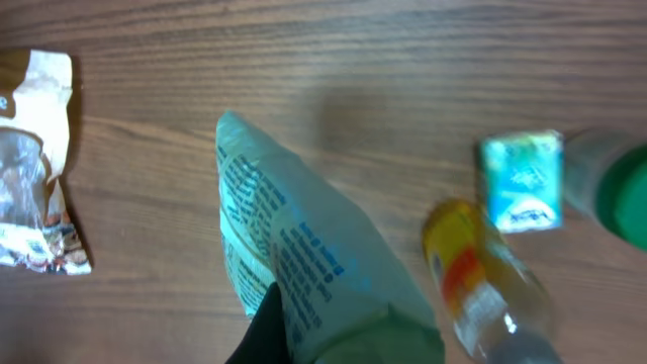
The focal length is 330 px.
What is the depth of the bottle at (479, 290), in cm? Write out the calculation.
Real size: about 5.4 cm
Edge pixels: (446, 304), (529, 271)
Size in the image = sqrt((529 - 446)^2 + (304 - 271)^2) = 89 px
Distance = focal length * real size / size in the image = 330 * 5.4 / 89 = 20.0 cm
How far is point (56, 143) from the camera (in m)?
0.292
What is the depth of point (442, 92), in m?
0.257
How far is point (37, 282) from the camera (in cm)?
37.5
